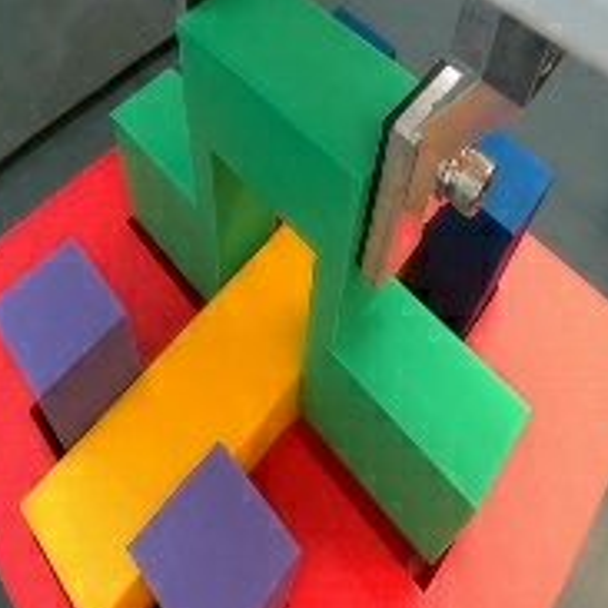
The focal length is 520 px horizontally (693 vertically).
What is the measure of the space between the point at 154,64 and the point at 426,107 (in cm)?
29.2

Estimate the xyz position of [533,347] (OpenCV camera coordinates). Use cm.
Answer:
(9.4, 1.3, 22.4)

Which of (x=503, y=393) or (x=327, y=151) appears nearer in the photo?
(x=327, y=151)

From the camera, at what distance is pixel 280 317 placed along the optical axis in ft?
0.60

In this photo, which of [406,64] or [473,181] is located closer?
[473,181]

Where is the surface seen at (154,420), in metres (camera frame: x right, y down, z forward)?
(-0.048, 0.028, 0.163)

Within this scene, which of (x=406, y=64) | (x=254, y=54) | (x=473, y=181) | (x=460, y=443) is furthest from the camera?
(x=406, y=64)

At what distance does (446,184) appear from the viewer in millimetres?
112

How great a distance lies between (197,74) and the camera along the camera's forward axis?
0.476 feet

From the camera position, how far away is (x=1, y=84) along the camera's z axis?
295 mm

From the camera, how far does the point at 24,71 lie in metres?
0.30

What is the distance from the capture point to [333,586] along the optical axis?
178 mm

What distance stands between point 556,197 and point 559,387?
0.496 ft

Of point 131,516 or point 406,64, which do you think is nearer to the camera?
point 131,516

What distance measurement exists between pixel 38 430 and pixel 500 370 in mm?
181

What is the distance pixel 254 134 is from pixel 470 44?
6.0cm

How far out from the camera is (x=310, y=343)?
17.5cm

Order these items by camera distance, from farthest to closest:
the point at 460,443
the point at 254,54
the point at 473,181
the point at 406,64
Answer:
the point at 406,64
the point at 460,443
the point at 254,54
the point at 473,181

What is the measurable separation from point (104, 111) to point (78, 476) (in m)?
0.23

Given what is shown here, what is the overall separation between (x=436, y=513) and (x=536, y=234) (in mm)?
200

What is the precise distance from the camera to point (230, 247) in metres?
0.20

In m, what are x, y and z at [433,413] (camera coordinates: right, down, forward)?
(0.038, 0.024, 0.161)

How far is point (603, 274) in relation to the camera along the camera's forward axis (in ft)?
1.03
